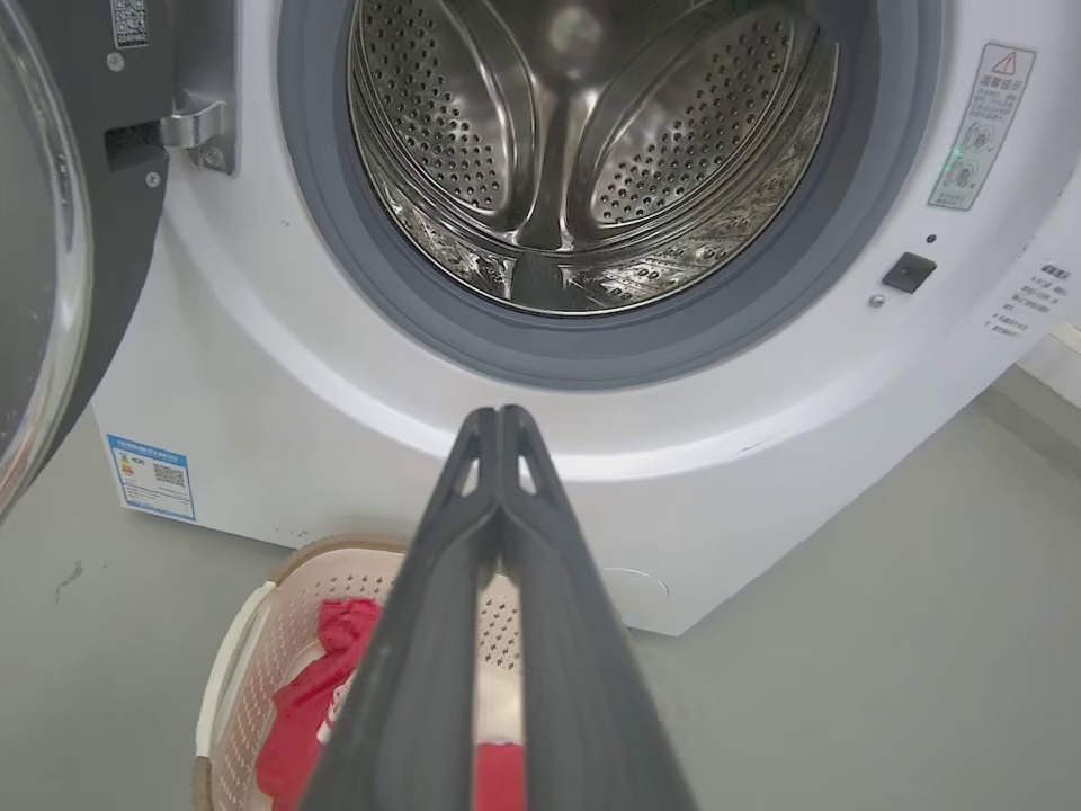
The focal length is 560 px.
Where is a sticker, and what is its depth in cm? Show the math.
Location: (1006, 63)
Endpoints: (953, 208), (1012, 48)
Apparent span = sqrt((1012 - 953)**2 + (208 - 48)**2) = 171 px
Real span ~ 8.0 cm
Distance from the camera = focal length * real span / apparent span = 560 * 8.0 / 171 = 26.2 cm
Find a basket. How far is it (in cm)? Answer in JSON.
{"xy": [340, 567], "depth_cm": 47.2}
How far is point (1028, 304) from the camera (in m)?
0.315
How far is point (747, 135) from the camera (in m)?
0.663
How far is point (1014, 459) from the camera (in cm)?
122.4
